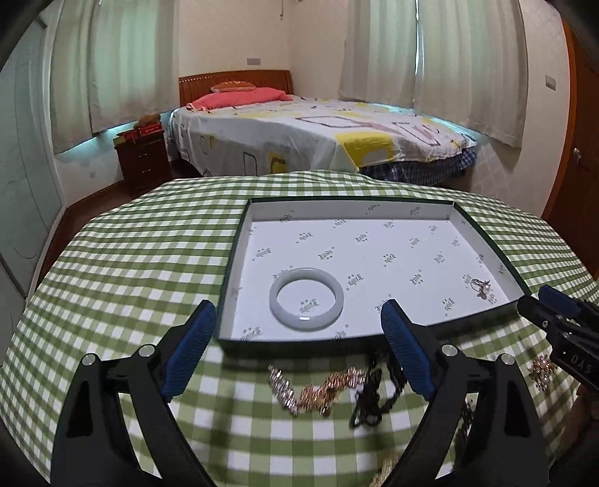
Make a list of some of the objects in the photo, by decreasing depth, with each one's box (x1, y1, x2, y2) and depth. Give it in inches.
red pillow: [190, 87, 293, 110]; 63.6 in
brown wooden nightstand: [115, 131, 172, 193]; 61.9 in
bed: [169, 70, 476, 185]; 22.2 in
white jade bangle: [269, 268, 344, 331]; 7.5 in
rose gold hair tie: [298, 367, 365, 417]; 5.3 in
black hair tie: [349, 357, 407, 429]; 5.0 in

